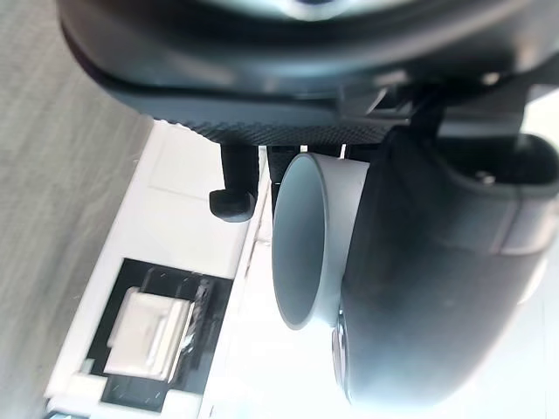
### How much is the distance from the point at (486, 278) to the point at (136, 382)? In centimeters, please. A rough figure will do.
~128 cm.

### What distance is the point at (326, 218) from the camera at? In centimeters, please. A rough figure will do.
~9 cm.

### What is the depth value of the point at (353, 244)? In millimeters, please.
~65 mm.

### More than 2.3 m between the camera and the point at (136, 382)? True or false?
False.

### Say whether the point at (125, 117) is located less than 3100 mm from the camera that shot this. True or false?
True.

